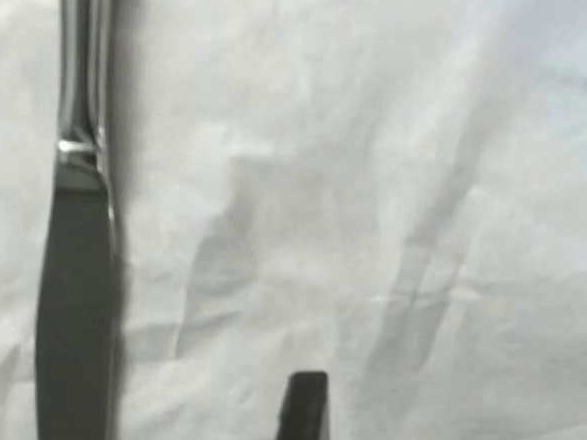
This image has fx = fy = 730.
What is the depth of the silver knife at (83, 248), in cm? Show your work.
Actual size ≈ 1.8 cm
Edge pixels: (46, 246), (115, 250)
Size in pixels = √((115 − 46)² + (250 − 246)²) = 69 px
Depth = focal length × actual size / size in pixels = 730 × 1.8 / 69 = 19.0 cm
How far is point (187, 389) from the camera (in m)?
0.197
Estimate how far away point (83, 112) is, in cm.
17.9
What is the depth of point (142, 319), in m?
0.193
